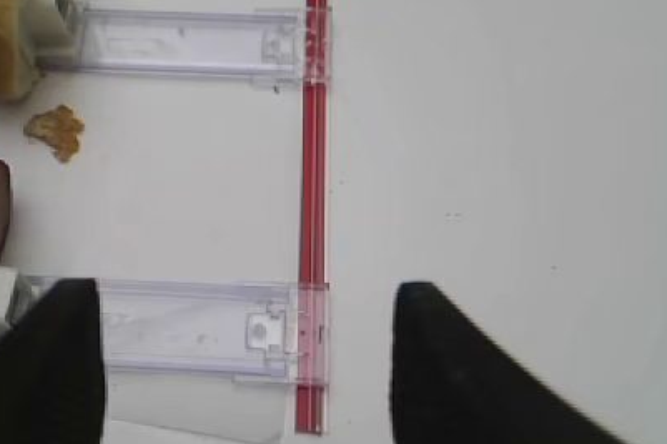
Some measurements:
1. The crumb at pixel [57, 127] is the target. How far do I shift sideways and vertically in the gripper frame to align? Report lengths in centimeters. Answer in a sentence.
It's 8.3 centimetres left and 6.1 centimetres down in the gripper's frame.
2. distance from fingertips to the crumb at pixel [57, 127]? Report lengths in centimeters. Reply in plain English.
Distance from the fingertips to the crumb at pixel [57, 127]: 25.6 centimetres.
